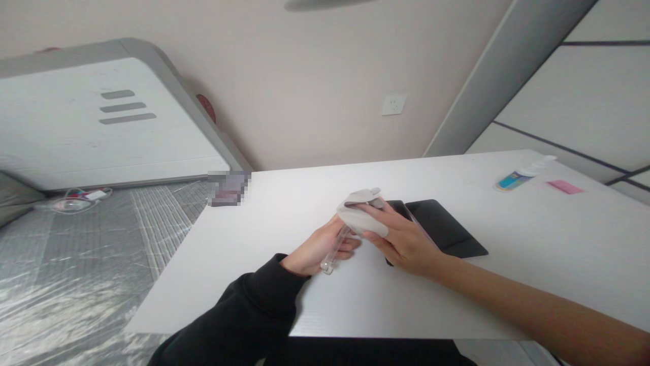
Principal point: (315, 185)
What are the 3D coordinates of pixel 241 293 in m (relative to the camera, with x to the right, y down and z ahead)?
(-0.094, 0.184, 0.206)

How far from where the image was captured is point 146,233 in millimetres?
604

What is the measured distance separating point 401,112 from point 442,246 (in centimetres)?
75.2

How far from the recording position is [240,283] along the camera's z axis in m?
0.22

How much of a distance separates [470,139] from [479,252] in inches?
26.76

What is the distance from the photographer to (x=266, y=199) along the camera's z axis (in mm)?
420

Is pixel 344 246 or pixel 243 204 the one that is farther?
pixel 243 204

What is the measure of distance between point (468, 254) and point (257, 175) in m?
0.53

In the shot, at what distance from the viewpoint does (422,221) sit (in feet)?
1.03

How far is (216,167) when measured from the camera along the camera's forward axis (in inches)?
30.21

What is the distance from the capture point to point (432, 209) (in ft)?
1.08

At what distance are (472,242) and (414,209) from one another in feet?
0.35

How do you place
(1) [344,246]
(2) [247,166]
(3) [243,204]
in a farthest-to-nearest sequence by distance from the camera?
(2) [247,166], (3) [243,204], (1) [344,246]

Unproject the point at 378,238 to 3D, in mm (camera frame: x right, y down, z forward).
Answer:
(80, 88, 203)

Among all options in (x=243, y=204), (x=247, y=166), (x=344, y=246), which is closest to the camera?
(x=344, y=246)

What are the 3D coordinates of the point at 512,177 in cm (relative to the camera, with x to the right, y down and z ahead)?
(39.6, -2.3, 32.2)

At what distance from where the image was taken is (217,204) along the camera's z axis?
0.42m

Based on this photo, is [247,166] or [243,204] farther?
[247,166]

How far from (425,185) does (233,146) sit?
76.1 cm

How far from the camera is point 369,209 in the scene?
0.24 metres

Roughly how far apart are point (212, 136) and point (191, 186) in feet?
1.18

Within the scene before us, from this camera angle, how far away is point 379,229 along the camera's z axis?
202 mm

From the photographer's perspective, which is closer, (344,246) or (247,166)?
(344,246)
